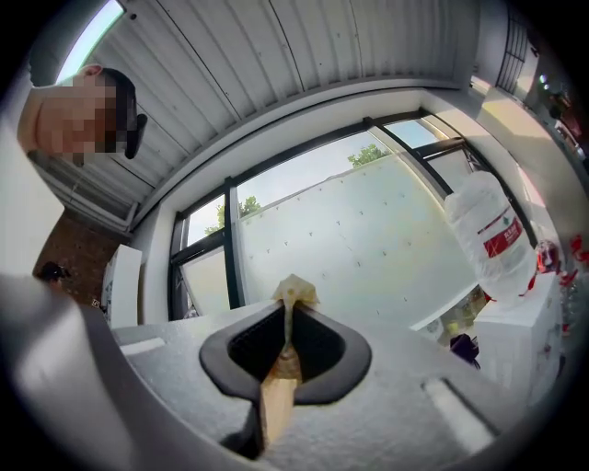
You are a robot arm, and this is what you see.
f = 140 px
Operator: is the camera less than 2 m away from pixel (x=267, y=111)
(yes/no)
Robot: yes
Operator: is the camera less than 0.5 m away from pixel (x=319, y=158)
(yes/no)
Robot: no
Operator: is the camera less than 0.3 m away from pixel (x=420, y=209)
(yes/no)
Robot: no
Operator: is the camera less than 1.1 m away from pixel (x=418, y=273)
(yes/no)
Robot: yes
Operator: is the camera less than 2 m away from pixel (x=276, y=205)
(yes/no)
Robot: yes
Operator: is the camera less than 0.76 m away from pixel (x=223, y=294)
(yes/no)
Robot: no
